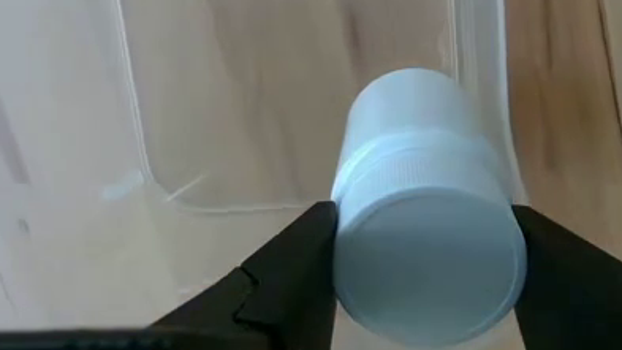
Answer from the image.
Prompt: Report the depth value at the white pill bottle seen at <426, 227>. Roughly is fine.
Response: 9 centimetres

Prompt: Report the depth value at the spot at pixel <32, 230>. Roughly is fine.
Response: 22 centimetres

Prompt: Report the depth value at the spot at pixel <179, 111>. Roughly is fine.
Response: 20 centimetres

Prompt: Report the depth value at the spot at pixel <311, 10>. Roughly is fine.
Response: 18 centimetres

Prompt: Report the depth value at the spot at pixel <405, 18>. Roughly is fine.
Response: 17 centimetres

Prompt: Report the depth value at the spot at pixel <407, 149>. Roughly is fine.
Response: 10 centimetres

